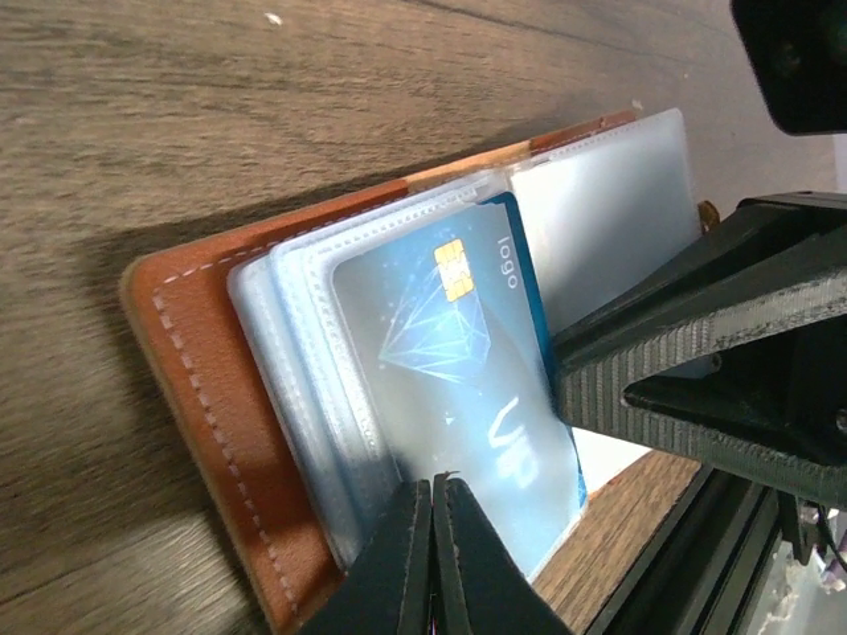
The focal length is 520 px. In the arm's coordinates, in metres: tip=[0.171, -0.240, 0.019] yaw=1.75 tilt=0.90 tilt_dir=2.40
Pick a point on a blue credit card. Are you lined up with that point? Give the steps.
Blue credit card: at (440, 304)
Spot straight below the gripper: (385, 497)
Offset right in the picture ≈ 0.002 m
Offset up in the picture ≈ 0.038 m
Picture right, in the arm's axes = (cos(yaw), sin(yaw)) = (cos(1.75), sin(1.75)) = (-0.178, 0.984)
Picture up, in the arm's axes = (-sin(yaw), cos(yaw)) = (-0.984, -0.178)
Move = offset right * picture right + offset up * picture up = 0.002 * (-0.178, 0.984) + 0.038 * (-0.984, -0.178) = (-0.038, -0.005) m
Target = tip + move = (0.171, -0.240) + (-0.038, -0.005) = (0.133, -0.245) m
Distance to move = sqrt((-0.038)^2 + (-0.005)^2) = 0.038 m
Lined up (within 0.02 m)? 0.038 >= 0.02, so no
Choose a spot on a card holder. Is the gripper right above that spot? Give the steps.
Card holder: at (175, 298)
Spot straight below the gripper: (385, 497)
Offset right in the picture ≈ -0.042 m
Offset up in the picture ≈ 0.037 m
Picture right, in the arm's axes = (cos(yaw), sin(yaw)) = (cos(1.75), sin(1.75)) = (-0.178, 0.984)
Picture up, in the arm's axes = (-sin(yaw), cos(yaw)) = (-0.984, -0.178)
Move = offset right * picture right + offset up * picture up = -0.042 * (-0.178, 0.984) + 0.037 * (-0.984, -0.178) = (-0.029, -0.048) m
Target = tip + move = (0.171, -0.240) + (-0.029, -0.048) = (0.142, -0.288) m
Distance to move = sqrt((-0.029)^2 + (-0.048)^2) = 0.056 m
Lined up (within 0.02 m)? 0.056 >= 0.02, so no
